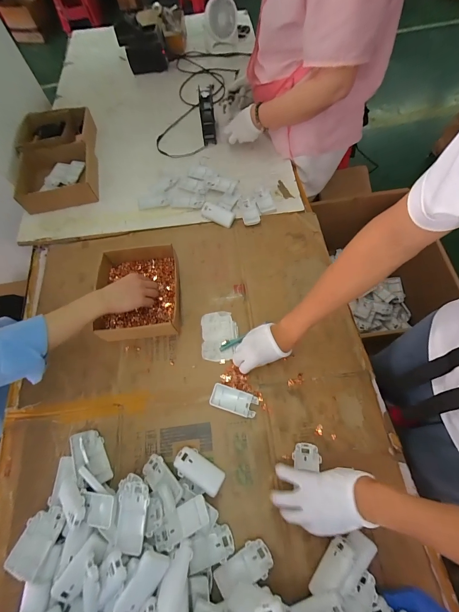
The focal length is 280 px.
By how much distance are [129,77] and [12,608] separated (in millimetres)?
1442

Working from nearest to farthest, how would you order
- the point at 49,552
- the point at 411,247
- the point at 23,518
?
the point at 411,247 → the point at 49,552 → the point at 23,518

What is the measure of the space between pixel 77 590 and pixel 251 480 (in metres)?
0.314

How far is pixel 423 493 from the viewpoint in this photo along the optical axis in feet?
1.664

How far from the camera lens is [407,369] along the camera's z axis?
517 mm

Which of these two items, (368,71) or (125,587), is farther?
(368,71)

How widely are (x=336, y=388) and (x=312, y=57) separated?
0.685 meters

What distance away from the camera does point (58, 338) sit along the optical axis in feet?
1.723

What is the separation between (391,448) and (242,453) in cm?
28.2

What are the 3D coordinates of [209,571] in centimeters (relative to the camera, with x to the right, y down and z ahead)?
(-3.2, 42.9, 45.7)

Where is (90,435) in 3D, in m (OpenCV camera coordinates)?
(-0.272, 0.253, 0.554)

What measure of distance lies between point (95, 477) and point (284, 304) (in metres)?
0.510

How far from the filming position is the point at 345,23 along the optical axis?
0.553m

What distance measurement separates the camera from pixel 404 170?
147.9 centimetres

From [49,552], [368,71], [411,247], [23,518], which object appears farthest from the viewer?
[368,71]

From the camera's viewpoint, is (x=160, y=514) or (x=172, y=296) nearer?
(x=160, y=514)

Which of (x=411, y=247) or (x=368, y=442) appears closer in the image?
(x=411, y=247)

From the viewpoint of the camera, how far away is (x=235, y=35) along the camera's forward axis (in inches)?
41.48

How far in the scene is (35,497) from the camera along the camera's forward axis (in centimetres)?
52.9

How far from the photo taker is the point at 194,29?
1062 millimetres

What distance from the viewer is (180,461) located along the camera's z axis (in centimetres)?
51.8

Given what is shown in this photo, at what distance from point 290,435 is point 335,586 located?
0.705ft

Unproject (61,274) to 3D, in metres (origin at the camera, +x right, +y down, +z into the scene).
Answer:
(-0.421, -0.078, 0.711)
